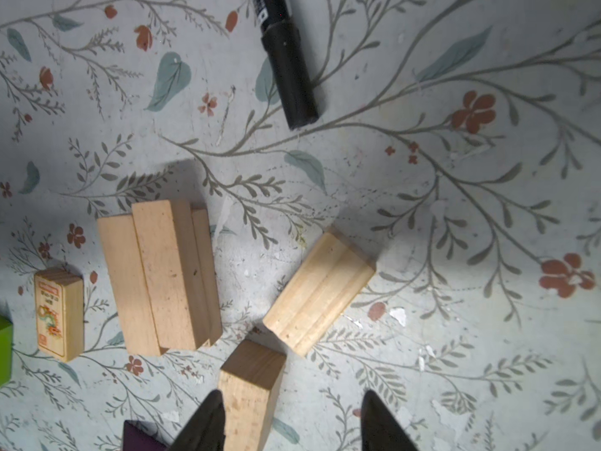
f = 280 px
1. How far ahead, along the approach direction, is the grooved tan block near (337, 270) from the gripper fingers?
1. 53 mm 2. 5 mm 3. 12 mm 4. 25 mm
1
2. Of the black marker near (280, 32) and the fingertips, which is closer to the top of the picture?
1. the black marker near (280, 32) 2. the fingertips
1
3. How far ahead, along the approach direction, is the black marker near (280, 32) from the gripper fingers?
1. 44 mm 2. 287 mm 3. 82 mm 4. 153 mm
3
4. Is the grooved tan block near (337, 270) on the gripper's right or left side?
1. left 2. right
2
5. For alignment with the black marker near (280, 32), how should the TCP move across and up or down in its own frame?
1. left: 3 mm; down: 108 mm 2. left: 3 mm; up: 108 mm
2
